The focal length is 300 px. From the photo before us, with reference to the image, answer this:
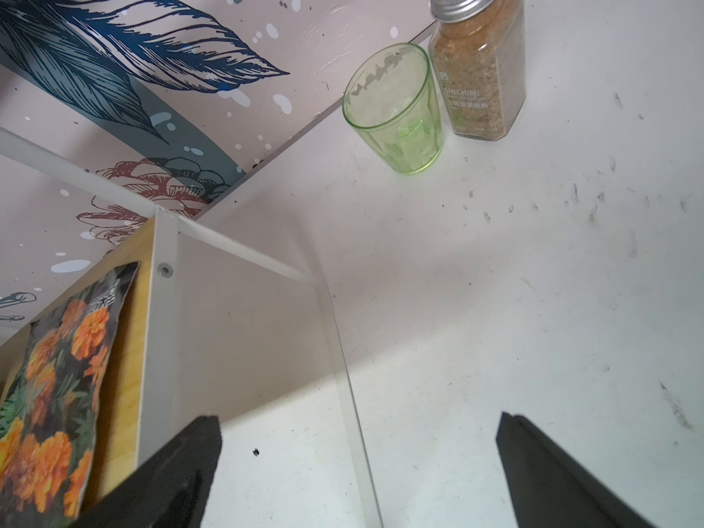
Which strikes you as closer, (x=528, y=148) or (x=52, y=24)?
(x=528, y=148)

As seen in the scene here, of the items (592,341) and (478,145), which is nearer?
(592,341)

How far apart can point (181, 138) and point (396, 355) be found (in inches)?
15.94

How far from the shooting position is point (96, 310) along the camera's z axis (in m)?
0.153

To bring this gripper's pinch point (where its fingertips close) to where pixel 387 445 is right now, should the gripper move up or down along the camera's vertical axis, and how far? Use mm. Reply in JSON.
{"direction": "down", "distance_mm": 77}

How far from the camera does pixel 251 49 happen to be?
359 millimetres

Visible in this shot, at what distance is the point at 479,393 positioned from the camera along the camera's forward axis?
20.4 centimetres

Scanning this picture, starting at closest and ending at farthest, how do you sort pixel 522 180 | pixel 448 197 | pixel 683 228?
pixel 683 228 < pixel 522 180 < pixel 448 197

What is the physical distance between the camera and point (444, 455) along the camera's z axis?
0.666 feet

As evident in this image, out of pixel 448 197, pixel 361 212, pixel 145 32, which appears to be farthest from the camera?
pixel 145 32

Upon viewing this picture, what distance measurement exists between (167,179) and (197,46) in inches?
7.62

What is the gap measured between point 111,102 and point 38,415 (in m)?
0.369

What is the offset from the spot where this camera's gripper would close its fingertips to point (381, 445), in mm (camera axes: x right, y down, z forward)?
(21, 78, 130)

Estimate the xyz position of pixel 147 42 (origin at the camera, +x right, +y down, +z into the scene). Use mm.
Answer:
(-229, -231, 333)

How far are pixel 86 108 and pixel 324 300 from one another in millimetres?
376

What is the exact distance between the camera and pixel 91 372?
0.138 metres

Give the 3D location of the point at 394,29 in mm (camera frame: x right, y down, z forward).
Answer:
(55, -278, 373)

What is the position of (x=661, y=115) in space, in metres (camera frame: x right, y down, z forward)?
(0.215, -0.096, 0.200)

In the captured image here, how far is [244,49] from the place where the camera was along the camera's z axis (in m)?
0.357

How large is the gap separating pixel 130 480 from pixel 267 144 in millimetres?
439

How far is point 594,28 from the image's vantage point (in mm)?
242

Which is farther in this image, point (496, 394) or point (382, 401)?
point (382, 401)

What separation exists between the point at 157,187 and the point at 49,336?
354 mm

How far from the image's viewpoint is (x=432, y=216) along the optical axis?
0.263 meters

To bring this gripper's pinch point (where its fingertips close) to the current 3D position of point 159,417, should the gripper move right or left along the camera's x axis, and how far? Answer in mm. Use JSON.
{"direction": "left", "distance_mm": 79}

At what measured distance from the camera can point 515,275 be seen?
0.706ft

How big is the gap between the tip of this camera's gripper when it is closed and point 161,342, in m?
0.097
